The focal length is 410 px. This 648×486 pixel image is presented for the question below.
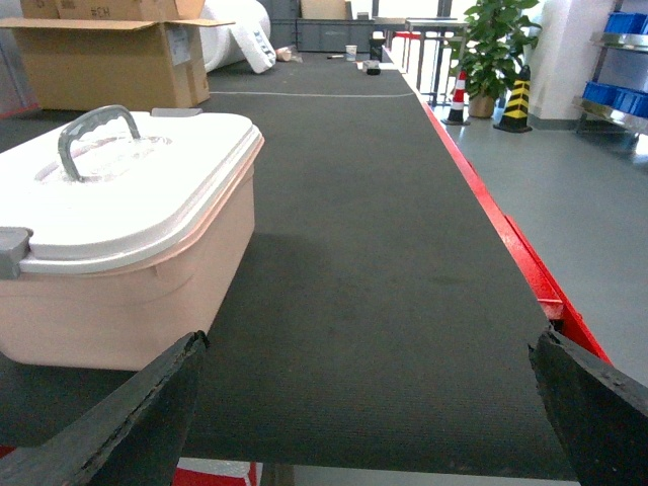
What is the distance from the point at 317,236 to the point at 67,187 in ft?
1.097

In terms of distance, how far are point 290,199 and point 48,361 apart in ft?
1.429

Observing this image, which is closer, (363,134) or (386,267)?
(386,267)

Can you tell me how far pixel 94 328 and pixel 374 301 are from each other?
0.909 feet

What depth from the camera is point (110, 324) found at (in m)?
0.315

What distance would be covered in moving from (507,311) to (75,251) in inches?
16.27

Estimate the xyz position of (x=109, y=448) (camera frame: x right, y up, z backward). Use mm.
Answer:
(-38, -33, -68)

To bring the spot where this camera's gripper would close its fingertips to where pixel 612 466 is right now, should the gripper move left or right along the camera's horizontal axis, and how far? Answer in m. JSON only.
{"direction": "right", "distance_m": 0.044}

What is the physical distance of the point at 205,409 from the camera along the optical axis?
349 millimetres

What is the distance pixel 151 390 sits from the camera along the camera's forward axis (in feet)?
0.259

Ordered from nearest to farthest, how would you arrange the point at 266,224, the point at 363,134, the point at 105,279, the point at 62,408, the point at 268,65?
the point at 105,279
the point at 62,408
the point at 266,224
the point at 363,134
the point at 268,65

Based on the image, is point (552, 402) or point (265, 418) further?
point (265, 418)

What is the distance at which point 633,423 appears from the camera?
0.226ft

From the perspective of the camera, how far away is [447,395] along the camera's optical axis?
36.0cm

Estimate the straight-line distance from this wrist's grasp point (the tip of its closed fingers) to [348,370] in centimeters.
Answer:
29.2

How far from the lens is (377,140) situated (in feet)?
3.325

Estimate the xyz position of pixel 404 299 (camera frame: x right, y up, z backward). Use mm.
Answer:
(85, -55, -467)

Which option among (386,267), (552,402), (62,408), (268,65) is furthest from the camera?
(268,65)

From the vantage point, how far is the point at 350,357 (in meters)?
0.391

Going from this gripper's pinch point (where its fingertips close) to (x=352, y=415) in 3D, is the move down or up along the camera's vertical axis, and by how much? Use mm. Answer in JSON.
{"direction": "down", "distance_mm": 119}

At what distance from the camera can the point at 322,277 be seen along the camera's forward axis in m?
0.503

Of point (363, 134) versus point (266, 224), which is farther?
point (363, 134)

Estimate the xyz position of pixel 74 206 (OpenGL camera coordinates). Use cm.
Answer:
(-19.0, 3.4, -29.6)

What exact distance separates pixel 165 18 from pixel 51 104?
44.6 centimetres

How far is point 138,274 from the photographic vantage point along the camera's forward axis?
0.925 feet

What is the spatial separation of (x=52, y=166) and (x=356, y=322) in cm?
33.1

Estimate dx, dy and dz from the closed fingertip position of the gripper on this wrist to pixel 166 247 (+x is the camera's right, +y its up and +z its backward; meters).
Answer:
(-0.121, 0.026, -0.174)
